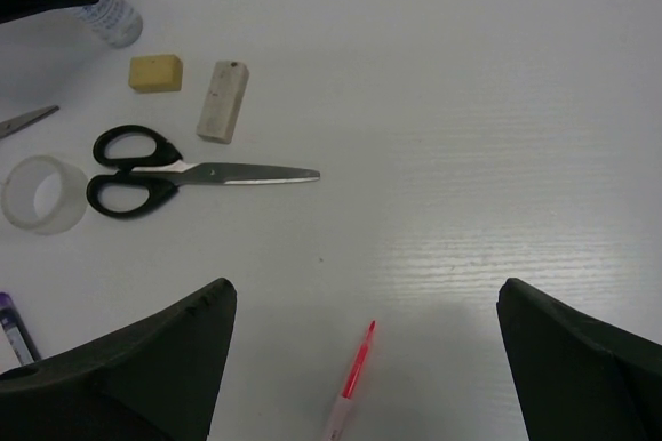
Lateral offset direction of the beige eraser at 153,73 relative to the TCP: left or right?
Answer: left
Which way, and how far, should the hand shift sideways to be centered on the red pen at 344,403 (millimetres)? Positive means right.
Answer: -13
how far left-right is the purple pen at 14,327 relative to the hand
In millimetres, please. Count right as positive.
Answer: -229
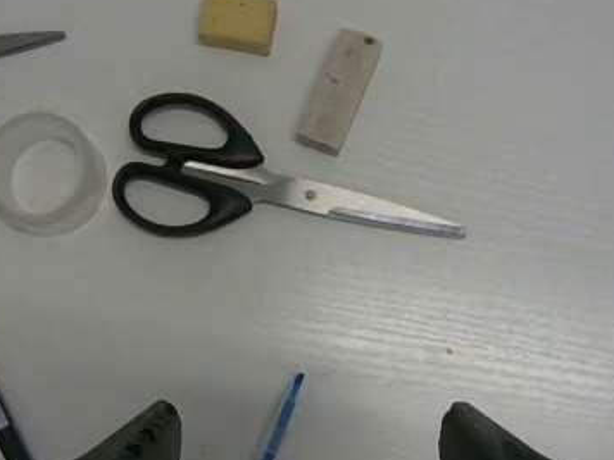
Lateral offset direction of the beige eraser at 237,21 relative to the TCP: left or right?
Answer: left
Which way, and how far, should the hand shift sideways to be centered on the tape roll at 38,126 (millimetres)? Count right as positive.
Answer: -119
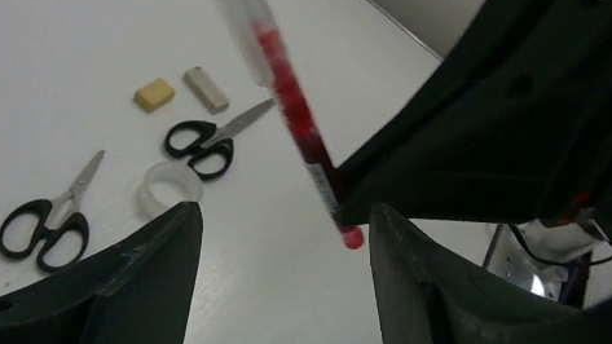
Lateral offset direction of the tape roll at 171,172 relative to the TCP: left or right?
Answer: left
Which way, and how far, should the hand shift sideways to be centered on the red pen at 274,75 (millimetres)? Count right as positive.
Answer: -2
